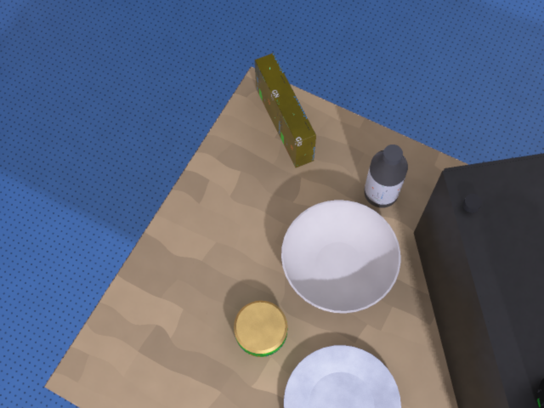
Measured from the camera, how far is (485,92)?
220.7 centimetres

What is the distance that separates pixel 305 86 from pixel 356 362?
123.8 centimetres

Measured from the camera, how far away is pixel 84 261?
2011 mm

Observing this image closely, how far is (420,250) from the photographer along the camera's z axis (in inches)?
47.79

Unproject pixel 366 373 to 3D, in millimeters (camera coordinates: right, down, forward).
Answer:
(148, 265, 1141)

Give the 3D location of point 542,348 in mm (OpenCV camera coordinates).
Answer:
(341, 182, 919)

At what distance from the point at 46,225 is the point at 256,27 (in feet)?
2.924

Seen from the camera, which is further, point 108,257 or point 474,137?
point 474,137

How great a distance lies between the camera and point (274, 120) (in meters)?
1.310

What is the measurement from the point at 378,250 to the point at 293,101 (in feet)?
0.946

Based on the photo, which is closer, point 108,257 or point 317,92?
point 108,257

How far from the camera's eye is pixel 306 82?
223.0 centimetres

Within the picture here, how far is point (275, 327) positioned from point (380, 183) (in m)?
0.286

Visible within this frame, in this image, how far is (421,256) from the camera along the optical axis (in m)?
1.214

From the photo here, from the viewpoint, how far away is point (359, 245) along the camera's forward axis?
123.0 cm

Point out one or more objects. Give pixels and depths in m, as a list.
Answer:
- box (285, 110): 1.228 m
- bowl (341, 256): 1.224 m

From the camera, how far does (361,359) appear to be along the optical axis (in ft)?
3.754

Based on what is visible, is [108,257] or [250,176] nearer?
[250,176]
